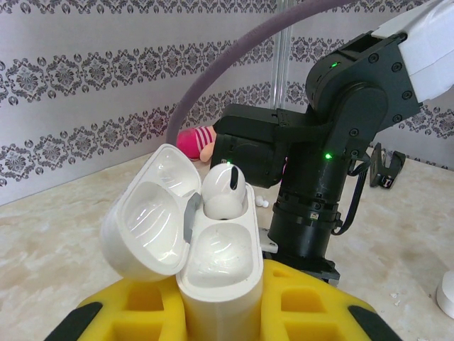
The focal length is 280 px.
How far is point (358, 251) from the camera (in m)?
0.40
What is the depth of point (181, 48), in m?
0.65
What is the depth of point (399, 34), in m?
0.19
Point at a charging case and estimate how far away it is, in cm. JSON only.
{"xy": [158, 234], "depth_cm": 7.1}
